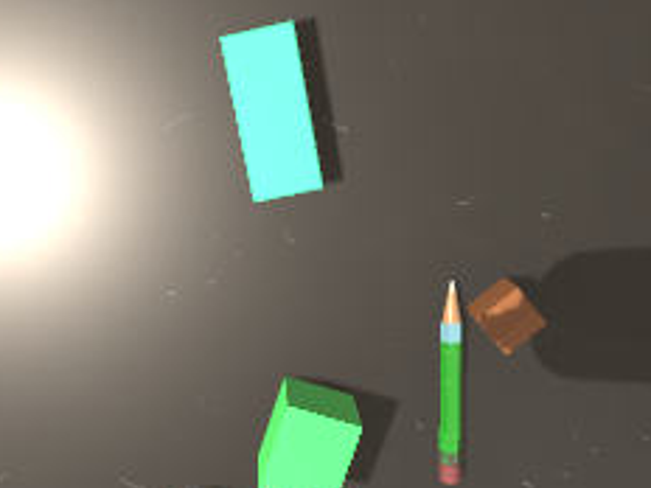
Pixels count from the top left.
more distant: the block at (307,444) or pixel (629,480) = pixel (629,480)
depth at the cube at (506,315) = 37.7 centimeters
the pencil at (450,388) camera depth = 39.4 centimeters
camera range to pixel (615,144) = 39.1 centimeters
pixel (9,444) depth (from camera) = 39.3 centimeters
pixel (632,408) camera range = 41.4 centimeters
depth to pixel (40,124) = 37.0 centimeters
